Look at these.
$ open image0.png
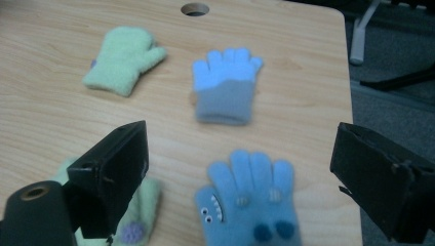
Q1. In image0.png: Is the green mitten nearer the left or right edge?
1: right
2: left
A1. 2

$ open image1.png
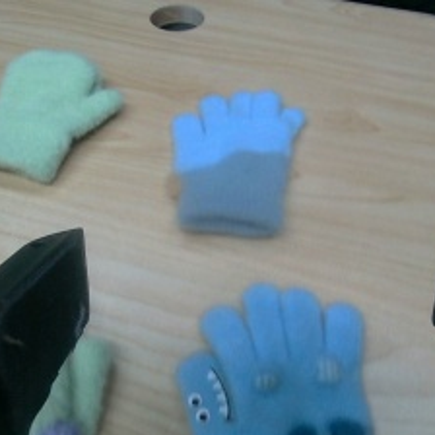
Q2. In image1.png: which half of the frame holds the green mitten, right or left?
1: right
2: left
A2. 2

